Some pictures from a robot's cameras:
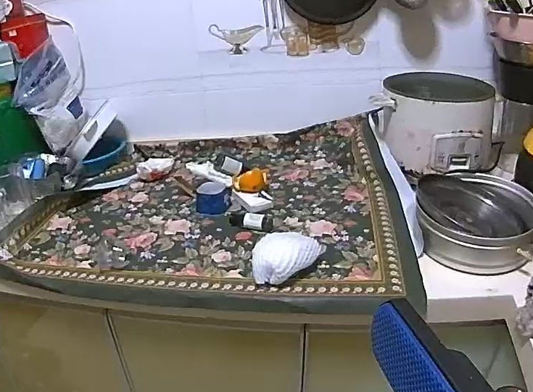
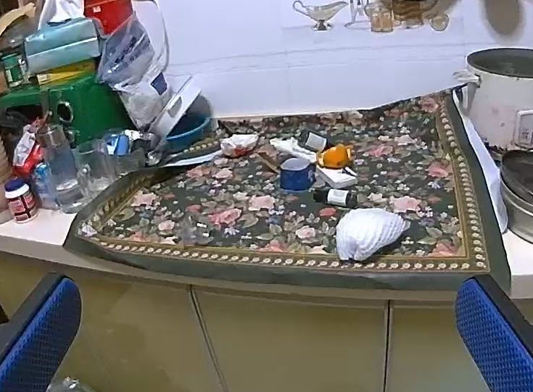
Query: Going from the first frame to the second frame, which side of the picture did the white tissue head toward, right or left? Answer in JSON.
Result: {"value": "right"}
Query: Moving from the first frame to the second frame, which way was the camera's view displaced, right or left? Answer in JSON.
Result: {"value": "left"}
